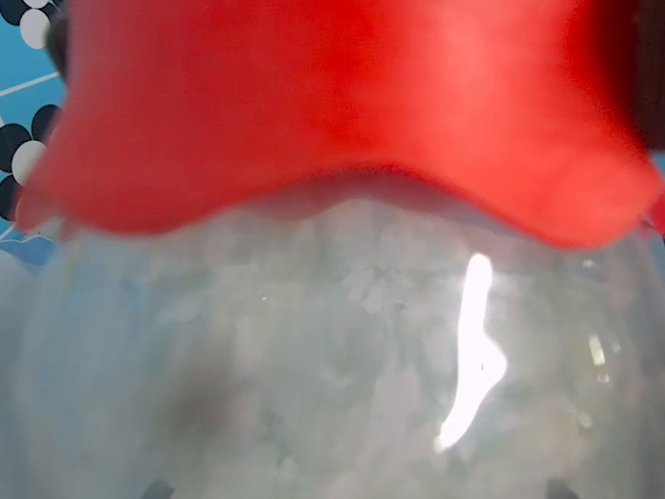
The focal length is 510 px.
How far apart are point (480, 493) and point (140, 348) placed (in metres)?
0.06

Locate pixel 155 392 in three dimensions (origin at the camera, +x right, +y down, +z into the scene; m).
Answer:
(-0.031, 0.023, 0.091)

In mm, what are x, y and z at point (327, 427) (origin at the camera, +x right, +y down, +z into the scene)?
(0, 23, 73)

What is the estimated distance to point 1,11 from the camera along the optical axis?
549 millimetres

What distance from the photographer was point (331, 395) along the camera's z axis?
0.248 ft

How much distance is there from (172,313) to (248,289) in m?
0.01

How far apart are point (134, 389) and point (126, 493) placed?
0.055 feet

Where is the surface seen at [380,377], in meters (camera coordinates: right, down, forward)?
(0.007, 0.018, 0.076)

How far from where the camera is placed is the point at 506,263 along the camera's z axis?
0.08 metres

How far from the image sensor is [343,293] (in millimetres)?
81

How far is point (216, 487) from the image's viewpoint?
0.257ft

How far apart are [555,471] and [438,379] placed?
32 millimetres

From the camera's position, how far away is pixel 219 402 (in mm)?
83

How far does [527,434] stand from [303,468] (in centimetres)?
3.5

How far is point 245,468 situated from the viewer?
90 millimetres

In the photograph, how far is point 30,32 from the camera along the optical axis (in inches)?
23.11

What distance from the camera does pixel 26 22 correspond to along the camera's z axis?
0.58 meters
